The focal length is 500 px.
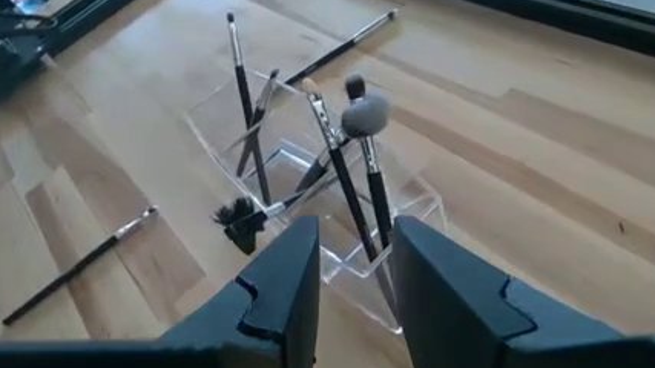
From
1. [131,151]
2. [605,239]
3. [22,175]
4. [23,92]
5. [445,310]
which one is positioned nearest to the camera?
[445,310]

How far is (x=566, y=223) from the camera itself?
0.296 meters

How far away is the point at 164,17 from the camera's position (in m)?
0.603

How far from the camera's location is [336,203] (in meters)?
0.355

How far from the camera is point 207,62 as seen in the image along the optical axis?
515mm

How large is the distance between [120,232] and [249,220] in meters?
0.215

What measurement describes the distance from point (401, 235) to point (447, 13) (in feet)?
1.281

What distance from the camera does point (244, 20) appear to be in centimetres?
54.0

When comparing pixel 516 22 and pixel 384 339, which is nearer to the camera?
pixel 384 339

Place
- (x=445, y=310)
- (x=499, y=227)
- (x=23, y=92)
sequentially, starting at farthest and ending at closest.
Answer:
(x=23, y=92) > (x=499, y=227) > (x=445, y=310)

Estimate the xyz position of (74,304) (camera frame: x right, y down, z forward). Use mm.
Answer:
(-190, 90, 375)

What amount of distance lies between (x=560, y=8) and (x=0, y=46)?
631mm

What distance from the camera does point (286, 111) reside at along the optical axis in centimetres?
43.0

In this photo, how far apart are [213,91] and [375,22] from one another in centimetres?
16.8

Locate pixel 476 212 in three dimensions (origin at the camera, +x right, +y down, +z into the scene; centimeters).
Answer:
(9.4, 1.7, 31.8)

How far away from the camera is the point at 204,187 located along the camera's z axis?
0.406m

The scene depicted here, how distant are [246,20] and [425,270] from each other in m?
0.506

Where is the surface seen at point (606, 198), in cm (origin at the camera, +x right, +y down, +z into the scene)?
(16.4, 0.8, 29.6)

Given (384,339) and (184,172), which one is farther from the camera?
(184,172)

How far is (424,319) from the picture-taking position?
0.087 metres

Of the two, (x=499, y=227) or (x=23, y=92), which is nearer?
(x=499, y=227)

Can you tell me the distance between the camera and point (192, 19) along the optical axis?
0.579m

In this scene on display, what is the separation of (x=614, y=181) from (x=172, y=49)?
0.454 meters
